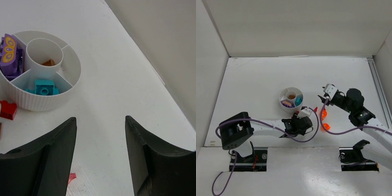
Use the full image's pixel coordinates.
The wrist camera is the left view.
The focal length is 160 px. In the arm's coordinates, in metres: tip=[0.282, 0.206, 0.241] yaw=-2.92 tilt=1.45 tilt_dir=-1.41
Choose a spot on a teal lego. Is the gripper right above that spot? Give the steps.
Teal lego: at (42, 87)
Spot straight below the gripper: (51, 162)
Gap right in the picture ≈ -0.052 m
Gap up in the picture ≈ 0.104 m
Picture right, in the arm's axes = (cos(yaw), sin(yaw)) = (cos(-2.92), sin(-2.92)) = (-0.976, -0.220)
Picture up, in the arm's axes = (-sin(yaw), cos(yaw)) = (0.220, -0.976)
Move = gap right * picture right + gap up * picture up = -0.052 * (-0.976, -0.220) + 0.104 * (0.220, -0.976) = (0.074, -0.090) m
New position = tip + move = (0.282, 0.206) + (0.074, -0.090) = (0.356, 0.116) m
Length of the move = sqrt(0.074^2 + (-0.090)^2) = 0.117 m
Lined up (within 0.02 m)? 0.117 >= 0.02, so no
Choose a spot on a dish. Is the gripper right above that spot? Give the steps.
Dish: at (73, 84)
Spot straight below the gripper: (51, 162)
Gap right in the picture ≈ 0.002 m
Gap up in the picture ≈ 0.136 m
Picture right, in the arm's axes = (cos(yaw), sin(yaw)) = (cos(-2.92), sin(-2.92)) = (-0.976, -0.220)
Picture up, in the arm's axes = (-sin(yaw), cos(yaw)) = (0.220, -0.976)
Move = gap right * picture right + gap up * picture up = 0.002 * (-0.976, -0.220) + 0.136 * (0.220, -0.976) = (0.028, -0.133) m
New position = tip + move = (0.282, 0.206) + (0.028, -0.133) = (0.310, 0.073) m
Length of the move = sqrt(0.028^2 + (-0.133)^2) = 0.136 m
Lined up (within 0.02 m)? 0.136 >= 0.02, so no
